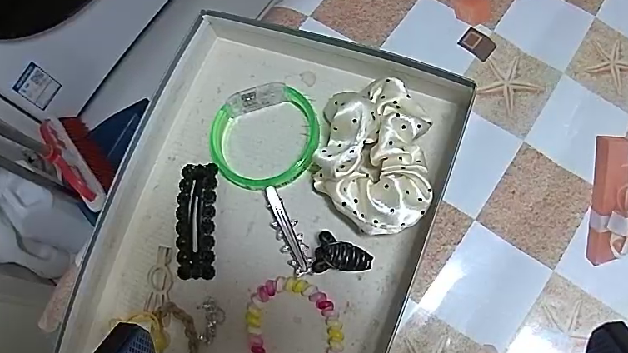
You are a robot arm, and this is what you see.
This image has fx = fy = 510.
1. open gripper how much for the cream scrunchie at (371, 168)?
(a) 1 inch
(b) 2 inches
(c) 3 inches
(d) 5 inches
c
